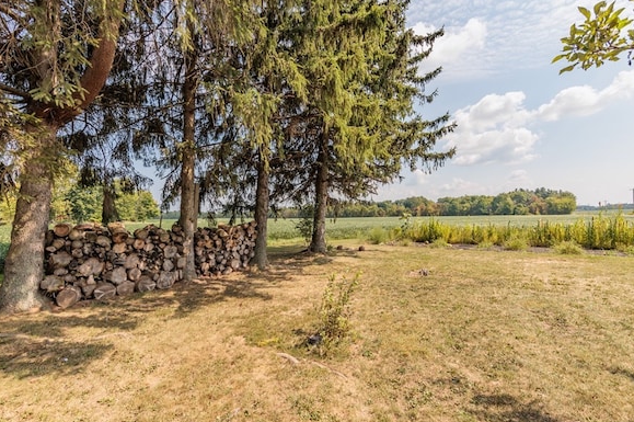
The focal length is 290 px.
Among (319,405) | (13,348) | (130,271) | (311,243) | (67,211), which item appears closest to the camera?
(319,405)

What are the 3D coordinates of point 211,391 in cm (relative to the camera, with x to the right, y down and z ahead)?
(-95, 162, 258)

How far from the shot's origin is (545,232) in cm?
1198

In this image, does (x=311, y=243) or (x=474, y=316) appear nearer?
(x=474, y=316)

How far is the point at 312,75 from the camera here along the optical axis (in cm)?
582

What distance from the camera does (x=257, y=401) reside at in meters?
2.44

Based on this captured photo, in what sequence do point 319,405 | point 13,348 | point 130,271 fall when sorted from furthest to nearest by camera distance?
point 130,271
point 13,348
point 319,405

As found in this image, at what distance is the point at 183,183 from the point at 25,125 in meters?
2.55

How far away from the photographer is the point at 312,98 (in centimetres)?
612

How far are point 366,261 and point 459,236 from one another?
22.9 feet

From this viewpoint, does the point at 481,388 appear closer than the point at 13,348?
Yes

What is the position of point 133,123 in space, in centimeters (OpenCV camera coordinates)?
(-390, -185, 616)

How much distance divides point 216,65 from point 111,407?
493 cm

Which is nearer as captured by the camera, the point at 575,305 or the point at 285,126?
the point at 575,305

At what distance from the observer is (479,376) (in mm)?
2823

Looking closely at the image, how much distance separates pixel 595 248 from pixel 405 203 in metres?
25.8

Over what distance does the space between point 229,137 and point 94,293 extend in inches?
152

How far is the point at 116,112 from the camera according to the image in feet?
20.3

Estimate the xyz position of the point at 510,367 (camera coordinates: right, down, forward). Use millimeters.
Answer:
(1957, 1586, 2965)

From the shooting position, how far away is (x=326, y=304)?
348 centimetres

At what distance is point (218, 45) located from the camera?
15.6 ft

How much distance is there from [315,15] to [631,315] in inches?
272

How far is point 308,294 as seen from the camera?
553cm
